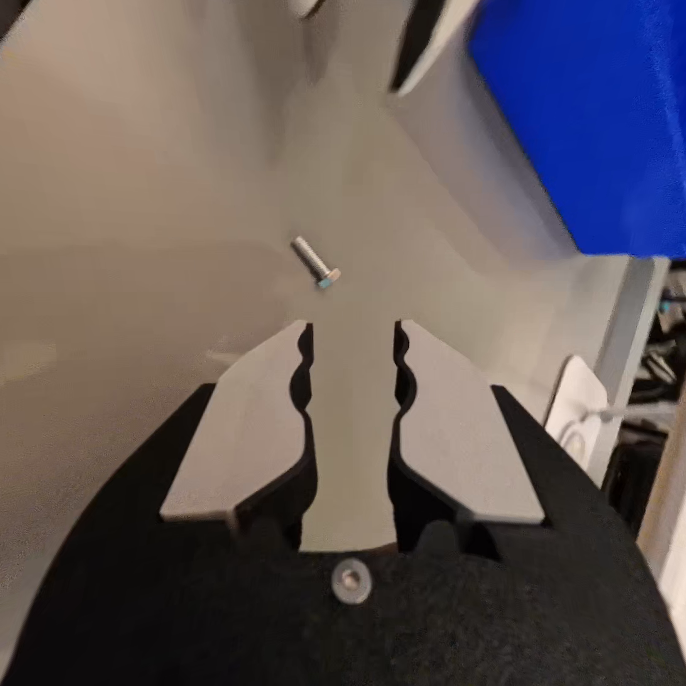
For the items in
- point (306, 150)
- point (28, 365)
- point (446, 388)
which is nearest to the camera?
point (446, 388)

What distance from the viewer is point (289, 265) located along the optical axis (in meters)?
0.187

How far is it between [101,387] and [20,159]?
88mm

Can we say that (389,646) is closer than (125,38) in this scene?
Yes

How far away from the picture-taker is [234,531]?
0.063 metres

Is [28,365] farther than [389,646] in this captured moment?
Yes

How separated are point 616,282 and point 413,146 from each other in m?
0.416

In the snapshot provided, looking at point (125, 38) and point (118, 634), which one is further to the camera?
point (125, 38)

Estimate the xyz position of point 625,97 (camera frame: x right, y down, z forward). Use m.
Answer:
(0.188, -0.162, 0.217)

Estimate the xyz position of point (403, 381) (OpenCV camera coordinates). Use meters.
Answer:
(0.019, 0.012, 0.100)

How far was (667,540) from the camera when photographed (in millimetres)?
253

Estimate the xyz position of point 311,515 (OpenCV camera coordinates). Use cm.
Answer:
(-1.9, 11.1, 21.3)

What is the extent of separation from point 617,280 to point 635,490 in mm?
1453

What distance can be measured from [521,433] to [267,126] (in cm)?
18.1

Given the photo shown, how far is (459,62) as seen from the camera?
0.243 m

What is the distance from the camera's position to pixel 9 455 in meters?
0.132

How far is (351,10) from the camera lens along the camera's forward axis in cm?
19.2

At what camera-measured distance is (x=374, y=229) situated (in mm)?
217

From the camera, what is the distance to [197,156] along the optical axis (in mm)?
158

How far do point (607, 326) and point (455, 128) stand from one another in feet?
1.276

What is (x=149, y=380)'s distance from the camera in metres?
0.156

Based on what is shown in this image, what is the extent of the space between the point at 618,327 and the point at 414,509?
22.73 inches

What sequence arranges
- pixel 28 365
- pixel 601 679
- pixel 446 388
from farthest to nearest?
pixel 28 365 → pixel 446 388 → pixel 601 679
